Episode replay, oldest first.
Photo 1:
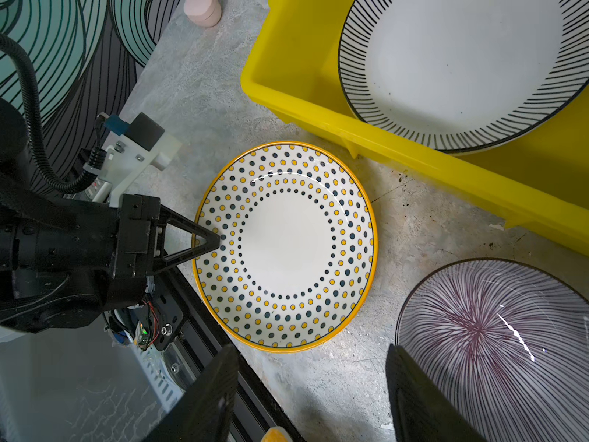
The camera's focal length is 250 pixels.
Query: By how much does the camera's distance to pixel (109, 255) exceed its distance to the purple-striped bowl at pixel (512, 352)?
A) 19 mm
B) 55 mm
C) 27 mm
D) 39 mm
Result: B)
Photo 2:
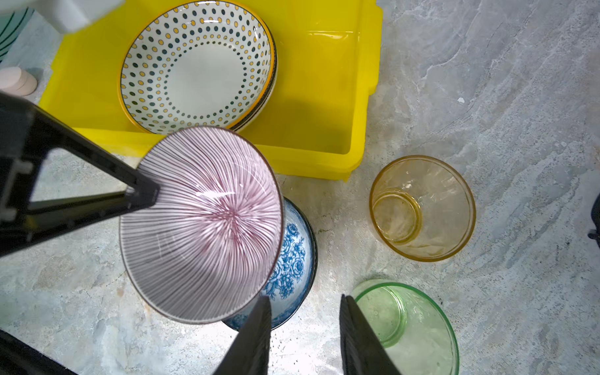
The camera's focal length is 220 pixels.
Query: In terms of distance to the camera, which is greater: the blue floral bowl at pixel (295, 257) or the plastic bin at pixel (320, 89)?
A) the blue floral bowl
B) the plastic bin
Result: B)
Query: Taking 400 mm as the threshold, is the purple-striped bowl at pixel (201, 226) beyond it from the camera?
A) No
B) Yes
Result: A)
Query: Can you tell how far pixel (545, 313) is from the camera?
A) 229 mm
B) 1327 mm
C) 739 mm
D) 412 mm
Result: A)
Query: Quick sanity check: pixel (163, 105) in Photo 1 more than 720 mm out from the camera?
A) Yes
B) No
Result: B)
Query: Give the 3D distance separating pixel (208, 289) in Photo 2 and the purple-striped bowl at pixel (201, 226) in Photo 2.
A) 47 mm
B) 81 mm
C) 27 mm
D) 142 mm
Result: A)
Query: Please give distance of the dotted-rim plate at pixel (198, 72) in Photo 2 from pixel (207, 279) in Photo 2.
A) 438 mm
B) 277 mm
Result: B)
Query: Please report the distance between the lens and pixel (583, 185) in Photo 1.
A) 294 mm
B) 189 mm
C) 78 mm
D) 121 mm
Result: B)
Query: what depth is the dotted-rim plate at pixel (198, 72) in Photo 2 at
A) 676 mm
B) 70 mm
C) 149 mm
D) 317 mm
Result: D)
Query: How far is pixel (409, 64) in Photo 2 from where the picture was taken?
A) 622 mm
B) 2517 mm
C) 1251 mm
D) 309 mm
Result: D)
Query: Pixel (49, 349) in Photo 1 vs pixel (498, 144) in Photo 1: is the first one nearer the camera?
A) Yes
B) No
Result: B)
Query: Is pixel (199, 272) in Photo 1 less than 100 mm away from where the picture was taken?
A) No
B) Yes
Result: A)
